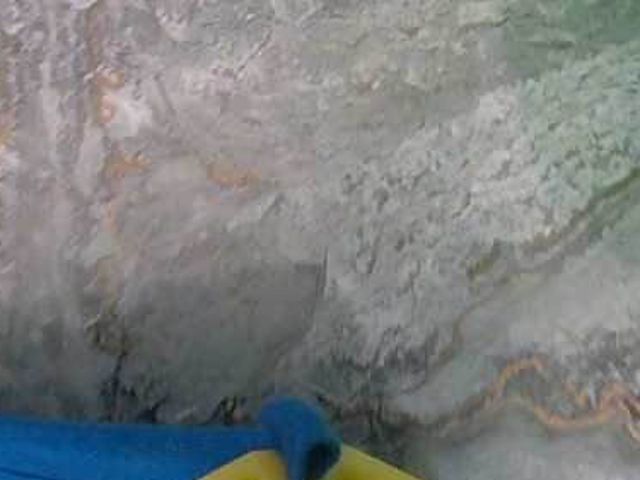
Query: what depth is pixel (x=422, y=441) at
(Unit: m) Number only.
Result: 0.171
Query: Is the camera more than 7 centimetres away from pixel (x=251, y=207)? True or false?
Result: true
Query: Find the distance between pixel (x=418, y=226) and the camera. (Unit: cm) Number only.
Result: 16.2
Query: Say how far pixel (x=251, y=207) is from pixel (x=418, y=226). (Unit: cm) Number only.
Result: 4.1
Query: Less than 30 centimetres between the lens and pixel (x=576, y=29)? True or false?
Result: true
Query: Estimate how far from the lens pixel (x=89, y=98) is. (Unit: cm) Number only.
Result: 16.7
